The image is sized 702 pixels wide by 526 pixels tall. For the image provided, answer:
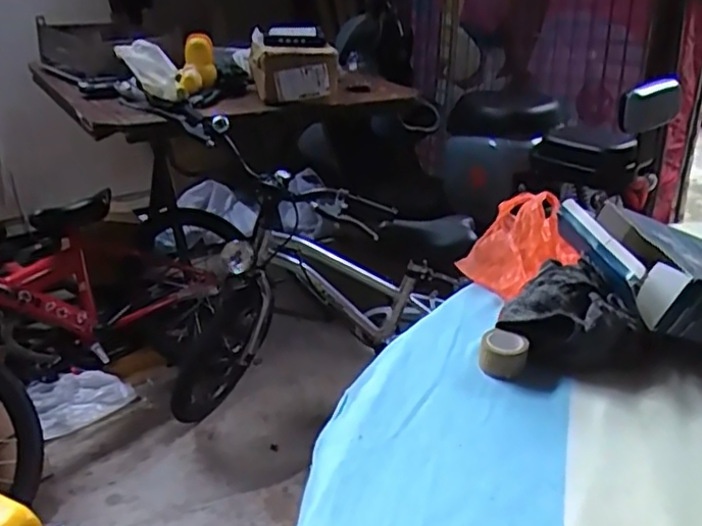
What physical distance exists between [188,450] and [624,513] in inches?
57.87

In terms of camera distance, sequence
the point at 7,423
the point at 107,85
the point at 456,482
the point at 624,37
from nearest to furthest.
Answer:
1. the point at 456,482
2. the point at 7,423
3. the point at 107,85
4. the point at 624,37

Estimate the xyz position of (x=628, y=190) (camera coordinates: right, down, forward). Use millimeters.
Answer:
(790, -208, 1864)

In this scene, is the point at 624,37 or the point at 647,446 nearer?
the point at 647,446

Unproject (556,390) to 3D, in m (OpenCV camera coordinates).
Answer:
(0.161, 0.101, 0.514)

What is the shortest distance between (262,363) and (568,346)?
1590mm

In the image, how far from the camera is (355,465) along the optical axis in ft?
1.459

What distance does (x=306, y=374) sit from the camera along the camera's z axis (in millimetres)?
1922

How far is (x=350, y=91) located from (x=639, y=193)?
88.7 centimetres

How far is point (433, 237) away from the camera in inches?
59.70

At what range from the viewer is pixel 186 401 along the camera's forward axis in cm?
179.0

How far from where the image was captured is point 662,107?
5.719 feet

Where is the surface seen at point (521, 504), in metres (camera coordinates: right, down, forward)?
(0.107, 0.151, 0.408)

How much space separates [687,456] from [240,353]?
4.744ft

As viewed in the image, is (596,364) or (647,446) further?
(596,364)

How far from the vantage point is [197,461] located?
65.77 inches

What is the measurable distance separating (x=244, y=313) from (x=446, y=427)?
1.250 metres

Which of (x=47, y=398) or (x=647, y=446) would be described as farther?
(x=47, y=398)

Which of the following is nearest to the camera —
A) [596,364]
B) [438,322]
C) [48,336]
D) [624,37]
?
[596,364]

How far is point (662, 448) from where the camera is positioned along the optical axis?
0.453 meters

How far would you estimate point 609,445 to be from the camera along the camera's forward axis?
45.7 centimetres

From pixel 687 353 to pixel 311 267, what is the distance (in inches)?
45.88

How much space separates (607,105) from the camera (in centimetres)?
271.8
